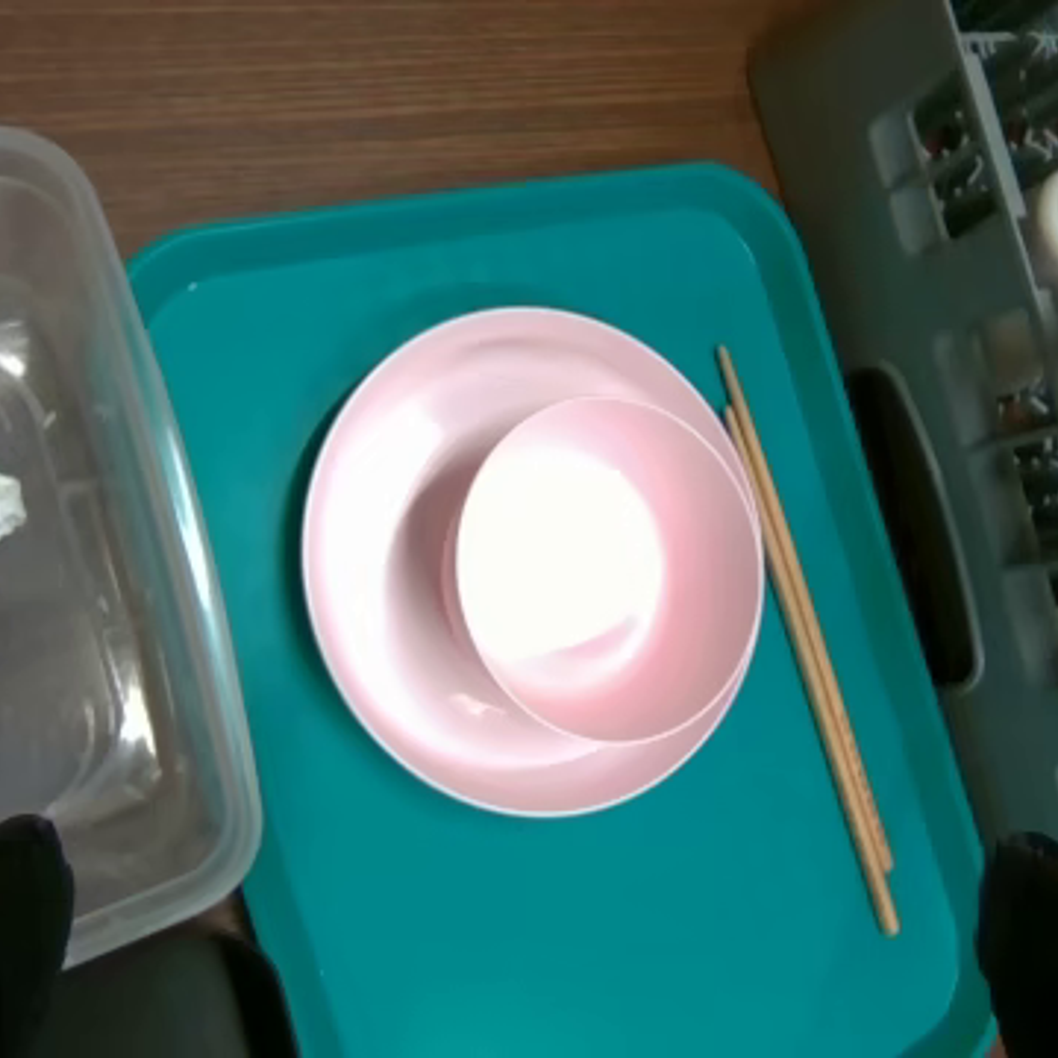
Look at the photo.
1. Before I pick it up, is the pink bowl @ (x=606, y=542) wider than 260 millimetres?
No.
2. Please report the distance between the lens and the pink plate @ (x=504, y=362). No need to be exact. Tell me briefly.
361 millimetres, roughly.
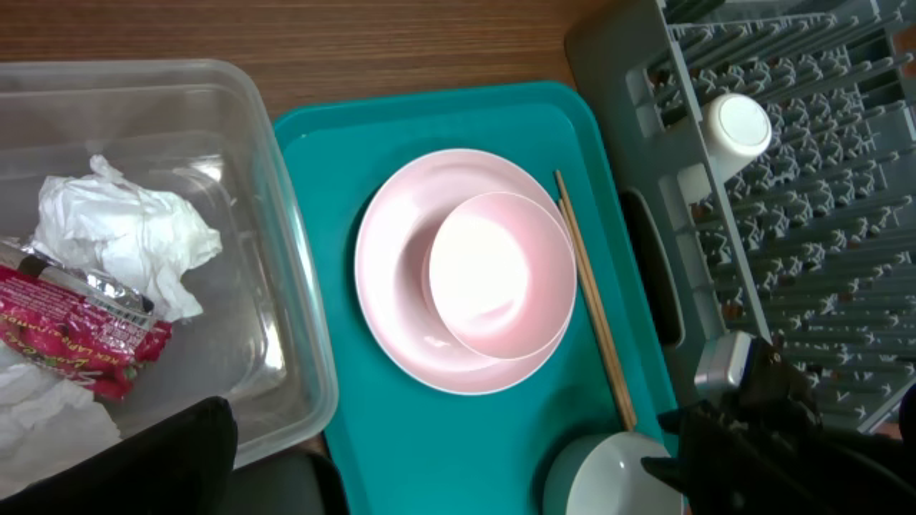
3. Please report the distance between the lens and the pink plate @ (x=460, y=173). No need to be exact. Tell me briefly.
366 millimetres, roughly.
